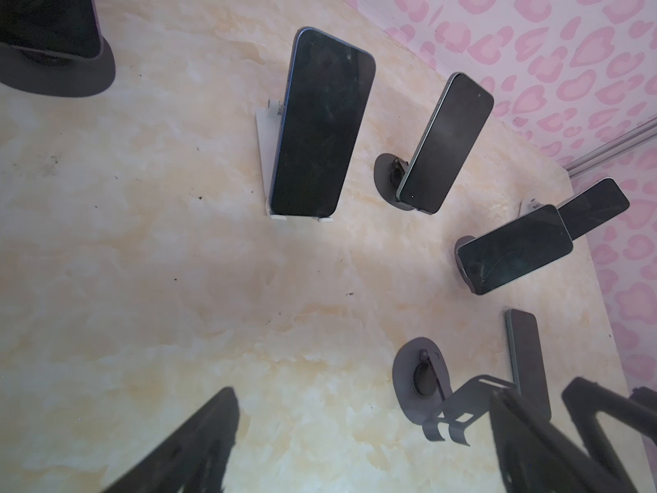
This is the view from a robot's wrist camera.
To widen the gap from the white stand at [269, 115], which vertical direction should the gripper move in the picture?
Down
relative to the dark grey phone stand at [466, 408], is the white stand at [269, 115] down or up in the photo
Up
which way should the dark grey phone stand at [466, 408] move sideways to be horizontally centered in the image? one word please.
Left
in the photo, which way should the gripper shift sideways to get out of the way of the white stand at [269, 115]?
Right
Would 7 in of travel straight ahead put the fingertips further forward than the dark grey phone stand at [466, 408]?
Yes
